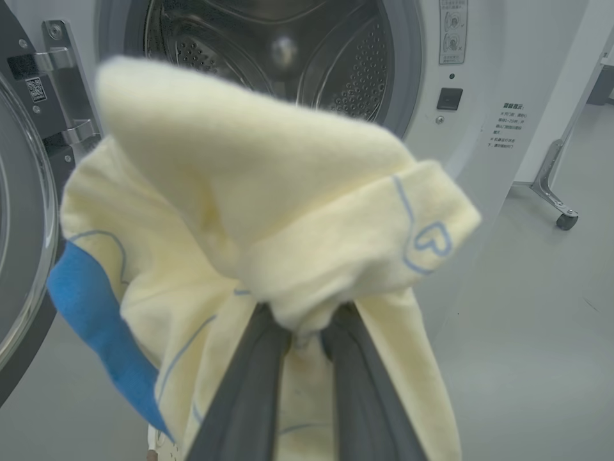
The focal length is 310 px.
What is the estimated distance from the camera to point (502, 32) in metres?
0.269

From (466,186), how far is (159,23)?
366mm

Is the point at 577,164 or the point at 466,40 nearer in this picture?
the point at 466,40

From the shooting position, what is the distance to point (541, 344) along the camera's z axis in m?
0.635

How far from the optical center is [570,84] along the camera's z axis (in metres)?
0.894

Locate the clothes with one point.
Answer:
(254, 192)

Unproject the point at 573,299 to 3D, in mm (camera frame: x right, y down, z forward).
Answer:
(630, 165, 738)

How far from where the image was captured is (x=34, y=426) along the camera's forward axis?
46.9cm

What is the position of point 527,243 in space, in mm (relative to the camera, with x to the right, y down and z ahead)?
(643, 39, 915)

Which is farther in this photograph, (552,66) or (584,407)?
(584,407)

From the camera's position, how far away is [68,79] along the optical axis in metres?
0.297

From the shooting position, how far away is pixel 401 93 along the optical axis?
0.311 meters

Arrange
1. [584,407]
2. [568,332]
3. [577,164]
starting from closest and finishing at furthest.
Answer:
[584,407], [568,332], [577,164]

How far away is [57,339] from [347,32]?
2.353 feet

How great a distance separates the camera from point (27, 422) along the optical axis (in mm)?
471

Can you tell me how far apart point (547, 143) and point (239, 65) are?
3.583 ft

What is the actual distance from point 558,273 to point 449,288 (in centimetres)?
57.0

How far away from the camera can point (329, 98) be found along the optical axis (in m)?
0.347
